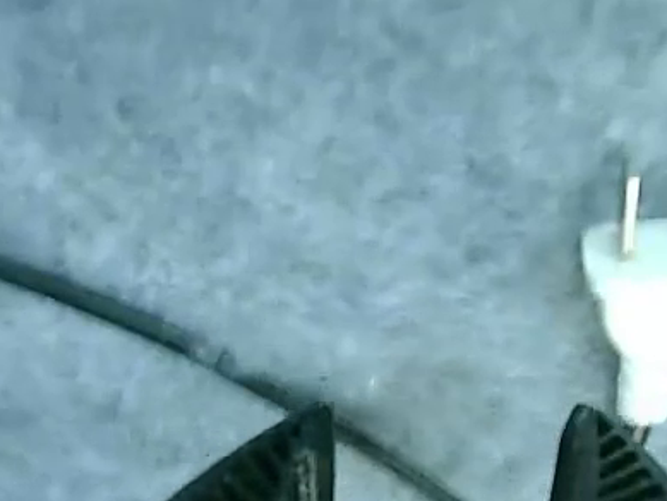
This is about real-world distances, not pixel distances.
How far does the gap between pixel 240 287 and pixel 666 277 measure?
0.071 meters

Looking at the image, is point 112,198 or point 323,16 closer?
point 323,16

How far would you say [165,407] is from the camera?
0.161 m

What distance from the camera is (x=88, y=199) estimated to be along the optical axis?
0.430 feet

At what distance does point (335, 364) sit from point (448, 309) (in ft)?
0.084

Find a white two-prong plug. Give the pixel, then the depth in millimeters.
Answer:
(666, 289), 115 millimeters

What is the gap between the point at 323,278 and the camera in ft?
0.440

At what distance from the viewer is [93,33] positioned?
11.3 cm

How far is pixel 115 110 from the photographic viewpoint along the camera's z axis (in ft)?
0.394

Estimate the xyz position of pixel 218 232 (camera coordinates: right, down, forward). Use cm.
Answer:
(-1.9, -0.3, 13.1)

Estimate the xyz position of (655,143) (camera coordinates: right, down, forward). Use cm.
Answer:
(4.7, -1.6, 11.1)

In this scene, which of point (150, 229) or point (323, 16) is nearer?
point (323, 16)

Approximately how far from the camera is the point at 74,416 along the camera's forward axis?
166mm

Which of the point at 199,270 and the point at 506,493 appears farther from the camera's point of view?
the point at 506,493

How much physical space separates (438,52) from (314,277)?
45 millimetres

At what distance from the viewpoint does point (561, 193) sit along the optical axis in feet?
0.386

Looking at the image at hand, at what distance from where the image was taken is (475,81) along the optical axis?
10.9 cm
